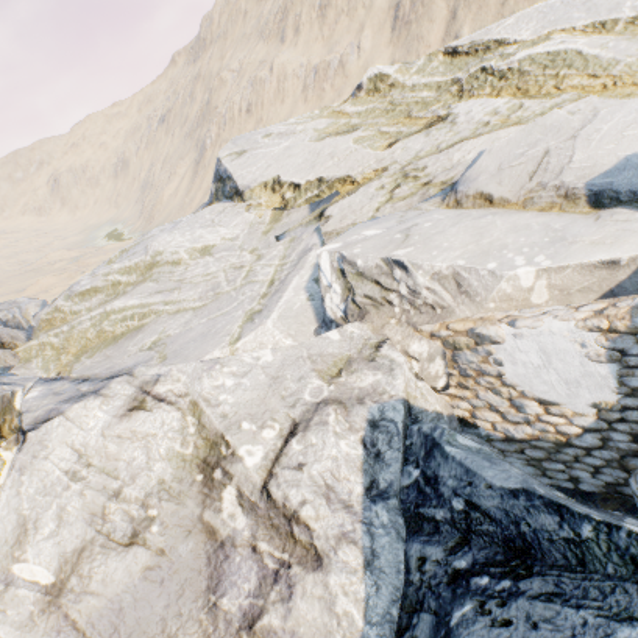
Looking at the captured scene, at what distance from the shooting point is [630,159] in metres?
7.74

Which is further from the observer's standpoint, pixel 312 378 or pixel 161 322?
pixel 161 322

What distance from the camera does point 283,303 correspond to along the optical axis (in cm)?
1007

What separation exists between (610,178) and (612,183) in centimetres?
9

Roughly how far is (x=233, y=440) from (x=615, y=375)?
14.9 feet

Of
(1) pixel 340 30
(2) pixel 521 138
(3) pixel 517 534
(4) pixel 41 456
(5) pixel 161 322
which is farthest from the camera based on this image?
(1) pixel 340 30

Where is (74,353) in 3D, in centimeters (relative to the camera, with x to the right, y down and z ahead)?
(-700, 98, 1473)

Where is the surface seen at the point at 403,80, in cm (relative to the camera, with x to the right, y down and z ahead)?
(262, -735, 1523)

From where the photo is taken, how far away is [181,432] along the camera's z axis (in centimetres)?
648

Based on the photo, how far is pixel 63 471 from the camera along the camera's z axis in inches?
246

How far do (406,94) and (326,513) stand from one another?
43.5 feet

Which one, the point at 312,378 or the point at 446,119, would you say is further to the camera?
the point at 446,119

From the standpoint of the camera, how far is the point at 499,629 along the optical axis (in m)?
4.21

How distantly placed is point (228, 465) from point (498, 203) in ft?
20.7

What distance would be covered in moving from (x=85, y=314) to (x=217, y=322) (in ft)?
21.1

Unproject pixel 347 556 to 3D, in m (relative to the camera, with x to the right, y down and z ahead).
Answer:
(0.30, 2.48, 5.23)

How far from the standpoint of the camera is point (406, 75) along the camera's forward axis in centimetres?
1534

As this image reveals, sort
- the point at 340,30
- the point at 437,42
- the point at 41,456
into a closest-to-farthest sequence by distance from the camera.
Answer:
the point at 41,456 < the point at 437,42 < the point at 340,30

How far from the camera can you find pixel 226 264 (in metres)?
12.7

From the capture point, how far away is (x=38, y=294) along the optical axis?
48564mm

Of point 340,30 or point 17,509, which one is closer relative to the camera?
point 17,509

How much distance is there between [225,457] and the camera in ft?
20.1

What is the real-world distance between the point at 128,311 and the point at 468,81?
11.2m
